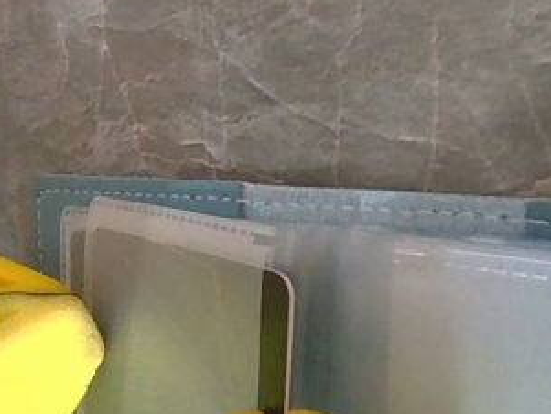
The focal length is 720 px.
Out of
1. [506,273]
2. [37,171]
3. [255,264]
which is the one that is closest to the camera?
[506,273]

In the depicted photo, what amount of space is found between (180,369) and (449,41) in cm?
6.8

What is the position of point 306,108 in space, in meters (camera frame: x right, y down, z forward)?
(0.004, -0.014, 0.103)

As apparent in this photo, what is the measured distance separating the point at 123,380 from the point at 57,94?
0.057m

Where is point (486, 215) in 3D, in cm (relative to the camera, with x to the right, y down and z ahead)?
(2.6, 0.1, 8.7)

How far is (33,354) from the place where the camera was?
112 millimetres

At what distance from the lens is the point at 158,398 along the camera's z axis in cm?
12.3

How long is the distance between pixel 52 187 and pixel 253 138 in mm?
54

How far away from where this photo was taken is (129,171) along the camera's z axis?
129mm

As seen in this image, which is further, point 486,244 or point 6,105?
point 6,105

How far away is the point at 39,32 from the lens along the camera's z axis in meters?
0.143

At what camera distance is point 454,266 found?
0.087 metres

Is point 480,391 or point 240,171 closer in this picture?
point 480,391

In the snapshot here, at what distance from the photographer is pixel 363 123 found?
0.319ft

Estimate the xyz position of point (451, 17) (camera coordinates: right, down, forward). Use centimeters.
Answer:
(2.2, -2.4, 8.8)

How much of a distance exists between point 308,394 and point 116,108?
62 mm

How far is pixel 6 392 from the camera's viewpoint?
0.357ft

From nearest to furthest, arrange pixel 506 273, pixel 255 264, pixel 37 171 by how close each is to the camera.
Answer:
pixel 506 273 < pixel 255 264 < pixel 37 171

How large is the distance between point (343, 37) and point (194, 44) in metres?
0.029

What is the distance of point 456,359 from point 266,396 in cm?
3.0

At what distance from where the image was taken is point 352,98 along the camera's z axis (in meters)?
0.098

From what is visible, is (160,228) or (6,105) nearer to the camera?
(160,228)

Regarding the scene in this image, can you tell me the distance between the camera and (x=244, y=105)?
110 mm
